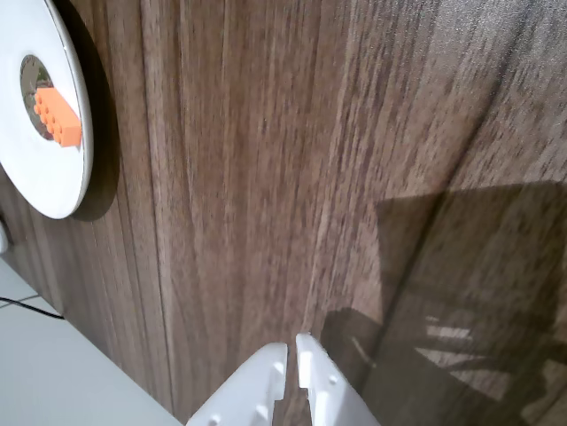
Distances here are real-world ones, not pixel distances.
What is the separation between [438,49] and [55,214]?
0.254 m

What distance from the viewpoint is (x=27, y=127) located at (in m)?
0.249

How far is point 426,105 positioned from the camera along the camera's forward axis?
0.090m

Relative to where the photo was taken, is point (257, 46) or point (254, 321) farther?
point (254, 321)

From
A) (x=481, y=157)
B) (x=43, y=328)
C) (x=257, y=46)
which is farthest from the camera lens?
(x=43, y=328)

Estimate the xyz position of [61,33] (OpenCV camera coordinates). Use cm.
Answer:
(-9.9, -10.0, 15.4)

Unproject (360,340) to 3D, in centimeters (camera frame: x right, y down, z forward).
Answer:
(4.3, 4.6, 13.1)

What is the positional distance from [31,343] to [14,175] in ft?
0.765

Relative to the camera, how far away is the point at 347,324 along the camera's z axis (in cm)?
13.2

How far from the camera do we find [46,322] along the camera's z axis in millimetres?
407

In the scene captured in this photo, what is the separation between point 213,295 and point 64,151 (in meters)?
0.152

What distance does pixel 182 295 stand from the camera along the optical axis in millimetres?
206

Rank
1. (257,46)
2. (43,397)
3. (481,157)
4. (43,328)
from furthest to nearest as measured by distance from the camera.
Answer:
(43,328)
(43,397)
(257,46)
(481,157)

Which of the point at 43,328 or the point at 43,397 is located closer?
the point at 43,397

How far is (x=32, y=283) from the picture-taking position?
43.8cm

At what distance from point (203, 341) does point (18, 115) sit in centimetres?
23.4

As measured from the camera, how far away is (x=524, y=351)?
0.095 metres

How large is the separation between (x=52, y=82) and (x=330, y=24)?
0.191 m

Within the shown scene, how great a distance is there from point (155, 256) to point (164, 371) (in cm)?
11.9

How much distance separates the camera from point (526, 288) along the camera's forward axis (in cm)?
9.0

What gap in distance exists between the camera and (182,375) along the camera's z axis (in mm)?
247

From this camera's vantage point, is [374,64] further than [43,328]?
No

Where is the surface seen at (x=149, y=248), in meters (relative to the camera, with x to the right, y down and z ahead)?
(-0.075, 0.011, 0.211)
